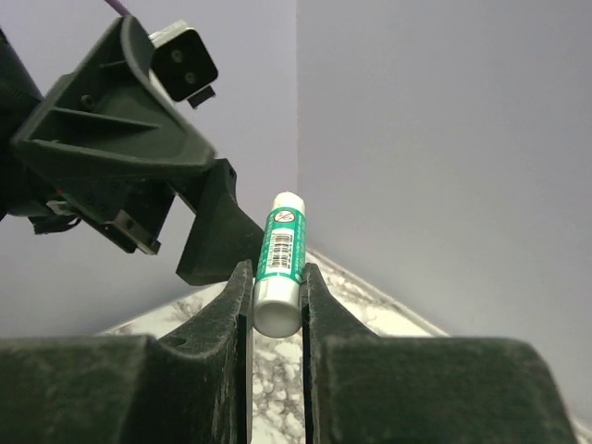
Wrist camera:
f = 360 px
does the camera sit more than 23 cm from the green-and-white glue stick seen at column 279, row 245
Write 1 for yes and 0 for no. 0
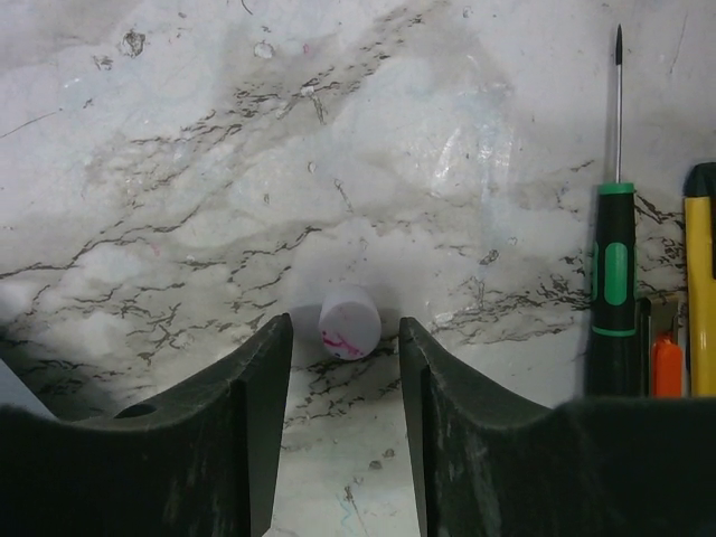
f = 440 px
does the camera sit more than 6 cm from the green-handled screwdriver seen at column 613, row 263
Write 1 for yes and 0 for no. 1
